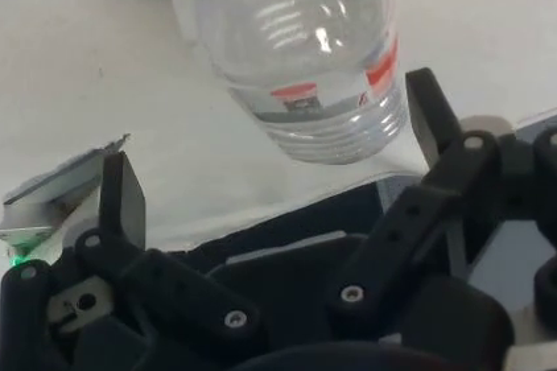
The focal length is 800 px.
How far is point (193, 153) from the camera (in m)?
0.556
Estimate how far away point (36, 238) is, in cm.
64.2
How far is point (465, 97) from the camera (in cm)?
56.8
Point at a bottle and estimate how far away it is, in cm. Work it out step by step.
Pixel: (294, 29)
Edges: (197, 40), (393, 13)
Apparent size = √((393 − 197)² + (40 − 13)²) = 198 px
Physical size ≈ 5.7 cm
Distance = focal length × physical size / apparent size = 800 × 5.7 / 198 = 23.0 cm
